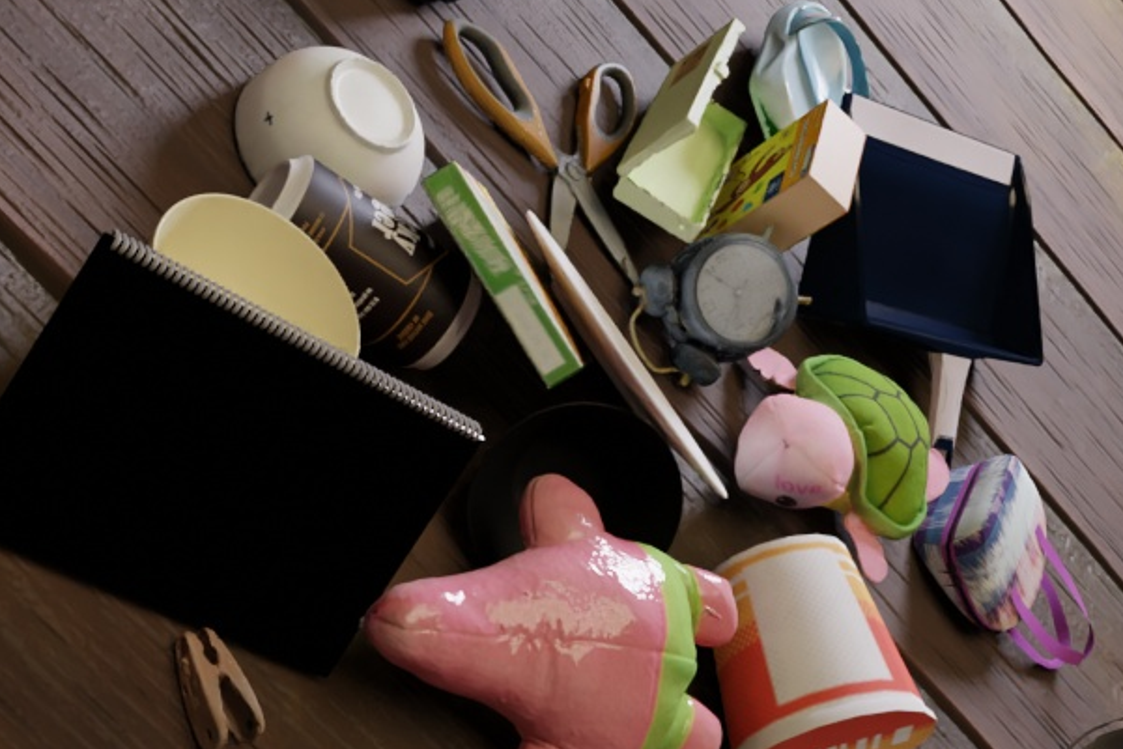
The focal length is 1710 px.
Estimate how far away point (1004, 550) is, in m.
1.255
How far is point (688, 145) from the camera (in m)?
1.164
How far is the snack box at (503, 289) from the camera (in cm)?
99.7
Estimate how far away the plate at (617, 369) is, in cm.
103.1
